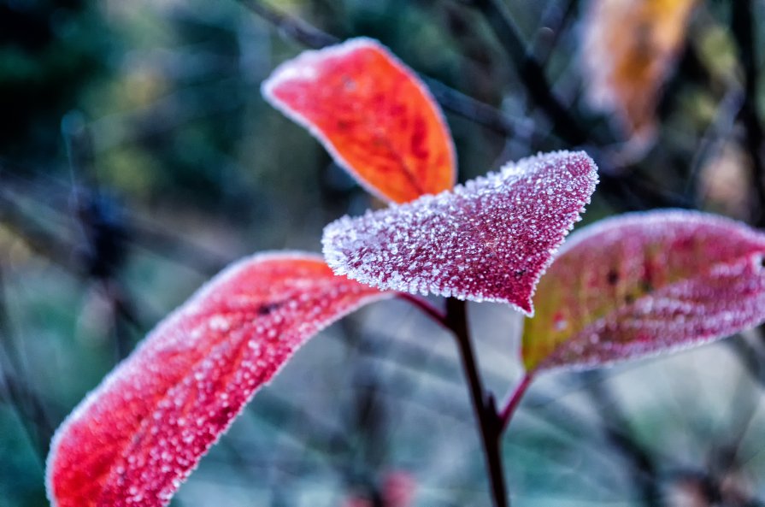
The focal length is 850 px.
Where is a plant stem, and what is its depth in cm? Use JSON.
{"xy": [479, 402], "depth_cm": 11.5}
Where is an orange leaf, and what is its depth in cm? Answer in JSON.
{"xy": [368, 117], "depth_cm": 12.9}
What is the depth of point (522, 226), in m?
0.088
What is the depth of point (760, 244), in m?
0.126
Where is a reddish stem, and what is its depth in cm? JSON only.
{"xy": [514, 401], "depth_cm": 12.8}
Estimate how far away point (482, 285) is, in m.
0.085
